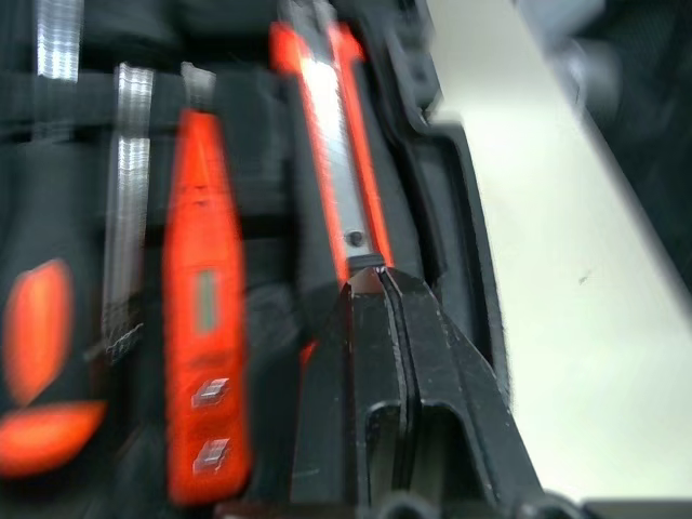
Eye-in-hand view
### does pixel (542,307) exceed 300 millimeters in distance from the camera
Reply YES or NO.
NO.

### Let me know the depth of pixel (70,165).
109 millimeters.

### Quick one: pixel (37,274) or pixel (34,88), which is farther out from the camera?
Pixel (34,88).

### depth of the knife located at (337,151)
128 millimeters.

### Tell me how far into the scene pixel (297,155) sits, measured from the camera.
121 millimeters.

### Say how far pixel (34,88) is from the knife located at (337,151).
86 millimeters.

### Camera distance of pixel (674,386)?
131 millimeters.

